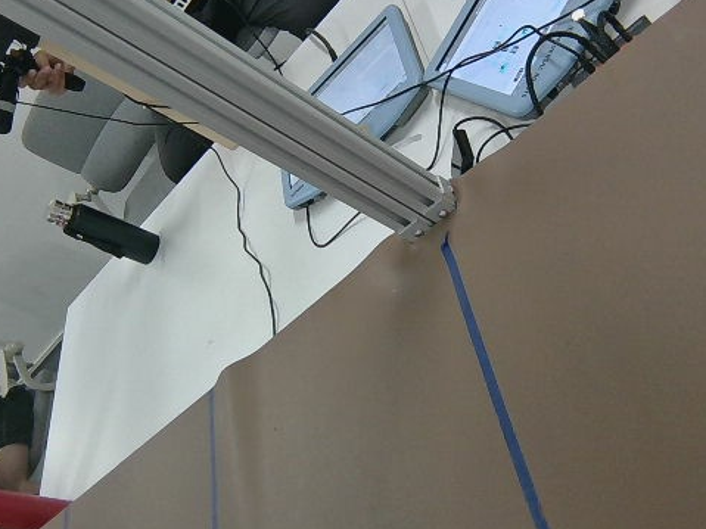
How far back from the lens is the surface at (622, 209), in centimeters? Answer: 52.4 centimeters
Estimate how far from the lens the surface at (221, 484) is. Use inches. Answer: 31.2 inches
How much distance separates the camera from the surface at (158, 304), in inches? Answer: 53.5 inches
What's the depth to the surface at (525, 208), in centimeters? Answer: 59.6 centimeters
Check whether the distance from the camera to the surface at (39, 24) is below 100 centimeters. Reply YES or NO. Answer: YES
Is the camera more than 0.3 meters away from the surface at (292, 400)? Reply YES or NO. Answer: YES
